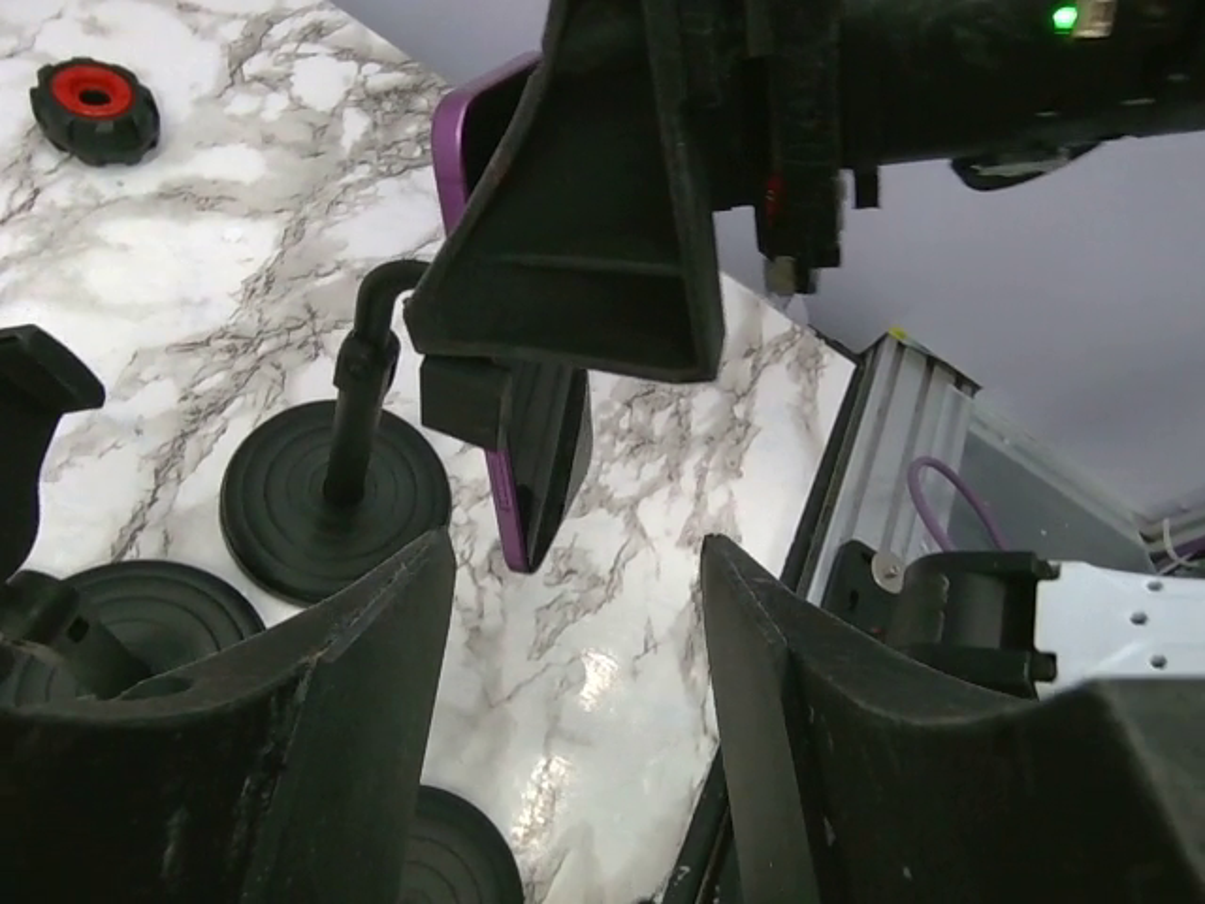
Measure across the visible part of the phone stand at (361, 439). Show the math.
True size ~ 8.9 cm
Edge pixels: (313, 404), (449, 504)
Size in pixels = sqrt((449 - 313)**2 + (504 - 404)**2) = 169 px
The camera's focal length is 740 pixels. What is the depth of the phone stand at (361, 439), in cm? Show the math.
Depth = focal length * true size / size in pixels = 740 * 8.9 / 169 = 39.0 cm
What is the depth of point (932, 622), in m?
0.338
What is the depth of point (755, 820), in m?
0.093
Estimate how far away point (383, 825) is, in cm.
10.2
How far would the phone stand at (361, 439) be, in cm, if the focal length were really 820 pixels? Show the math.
Depth = focal length * true size / size in pixels = 820 * 8.9 / 169 = 43.2 cm
